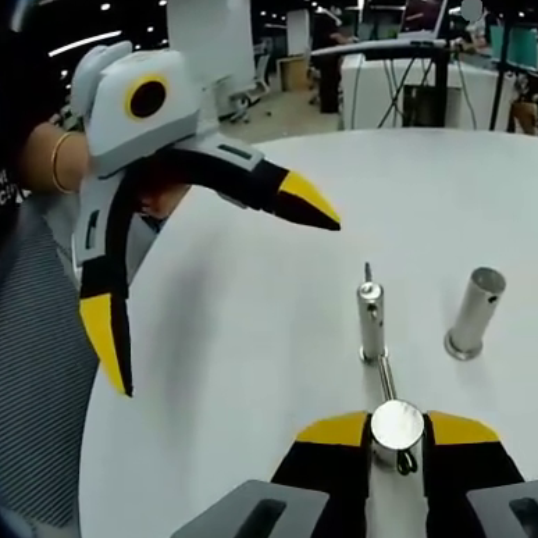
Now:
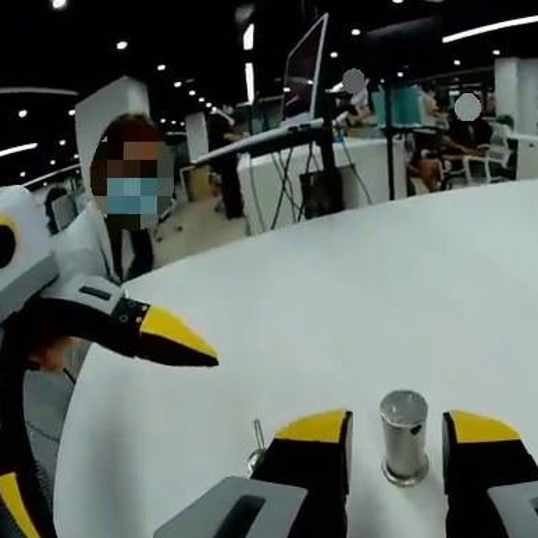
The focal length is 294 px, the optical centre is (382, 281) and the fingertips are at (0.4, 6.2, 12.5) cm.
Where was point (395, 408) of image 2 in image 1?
[481, 279]
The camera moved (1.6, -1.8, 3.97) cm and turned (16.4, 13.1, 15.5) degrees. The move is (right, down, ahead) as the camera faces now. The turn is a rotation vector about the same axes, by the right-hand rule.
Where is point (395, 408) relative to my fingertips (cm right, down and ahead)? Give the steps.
Same point in image 1: (481, 279)
Lens distortion: too large to triangulate
Depth by eye ≈ 10.9 cm
Right of the camera ≈ 0.5 cm
Down from the camera ≈ 5.0 cm
Offset = (right, down, depth) - fingertips = (0.5, 5.0, 10.9) - (0.4, 6.2, 12.5) = (0.1, -1.2, -1.6) cm
Between the fingers? maybe
